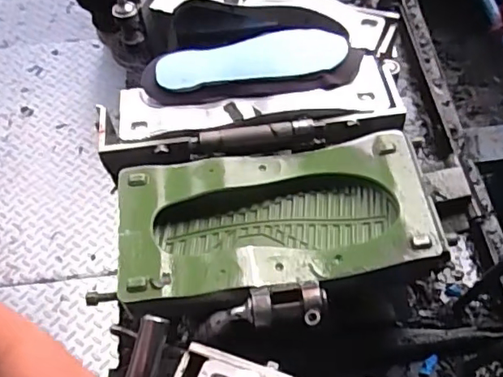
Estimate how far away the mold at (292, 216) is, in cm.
60.0
